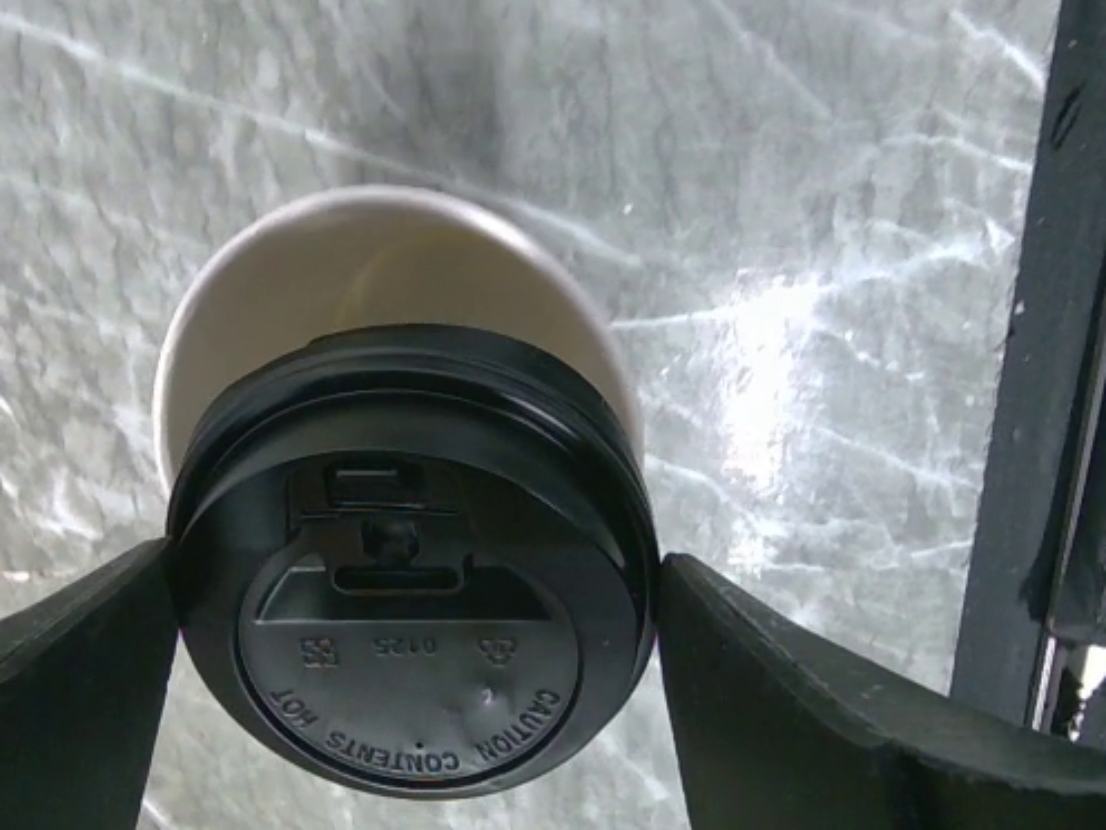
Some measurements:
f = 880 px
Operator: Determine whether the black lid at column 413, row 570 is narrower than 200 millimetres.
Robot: yes
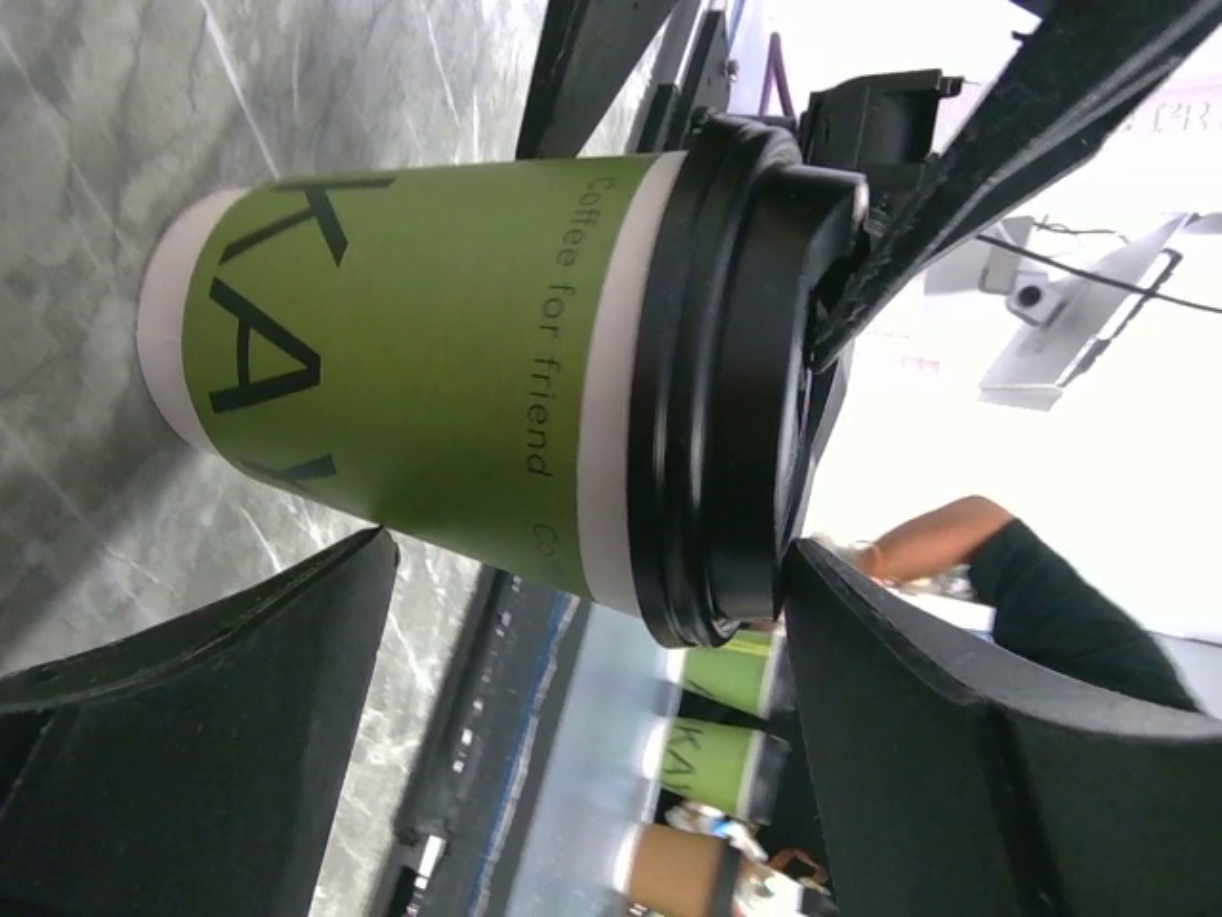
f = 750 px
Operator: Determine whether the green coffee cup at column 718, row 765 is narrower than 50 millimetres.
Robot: no
